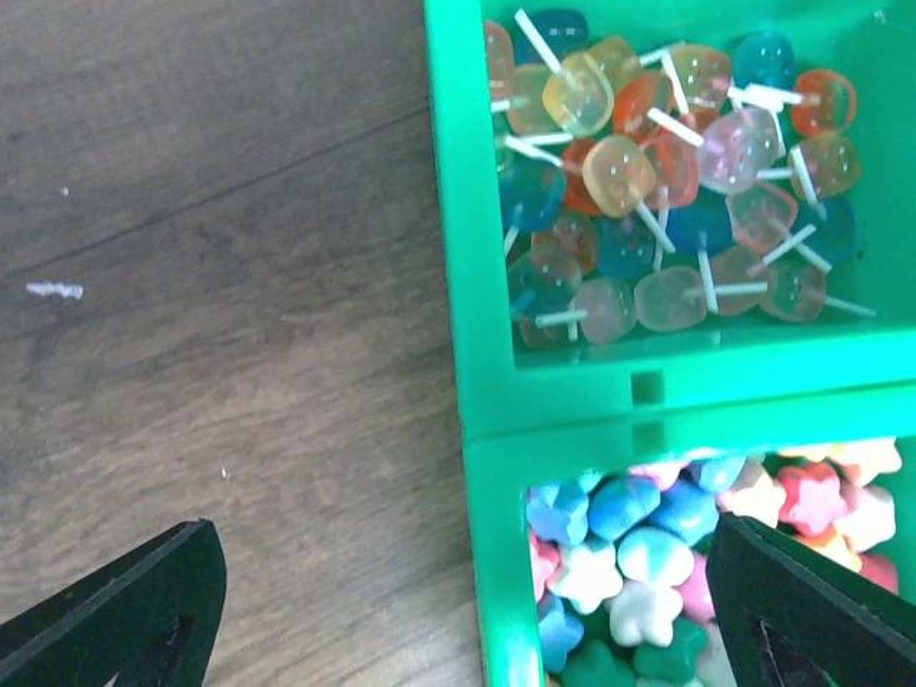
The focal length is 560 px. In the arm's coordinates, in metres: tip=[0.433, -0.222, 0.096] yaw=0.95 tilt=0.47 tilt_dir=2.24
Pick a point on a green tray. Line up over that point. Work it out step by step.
Green tray: pixel (752, 357)
Going straight down, the gripper lands at: (462, 541)
Error right in the picture ≈ 0.056 m
Error up in the picture ≈ 0.033 m
Picture right, in the arm's axes = (cos(yaw), sin(yaw)) = (cos(0.95), sin(0.95)) = (0.582, 0.813)
Picture up, in the arm's axes = (-sin(yaw), cos(yaw)) = (-0.813, 0.582)
Move = error right × picture right + error up × picture up = 0.056 × (0.582, 0.813) + 0.033 × (-0.813, 0.582) = (0.006, 0.065) m
Goal = tip + move = (0.433, -0.222) + (0.006, 0.065) = (0.439, -0.157) m
Distance to move = √(0.006² + 0.065²) = 0.065 m
Lined up before the move (within 0.02 m)? 0.065 ≥ 0.02, so no
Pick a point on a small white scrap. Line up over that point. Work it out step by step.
Small white scrap: pixel (43, 289)
Going straight down, the gripper lands at: (462, 541)
Error right in the picture ≈ -0.113 m
Error up in the picture ≈ 0.055 m
Picture right, in the arm's axes = (cos(yaw), sin(yaw)) = (cos(0.95), sin(0.95)) = (0.582, 0.813)
Picture up, in the arm's axes = (-sin(yaw), cos(yaw)) = (-0.813, 0.582)
Move = error right × picture right + error up × picture up = -0.113 × (0.582, 0.813) + 0.055 × (-0.813, 0.582) = (-0.110, -0.060) m
Goal = tip + move = (0.433, -0.222) + (-0.110, -0.060) = (0.323, -0.282) m
Distance to move = √((-0.110)² + (-0.060)²) = 0.125 m
Lined up before the move (within 0.02 m)? 0.125 ≥ 0.02, so no
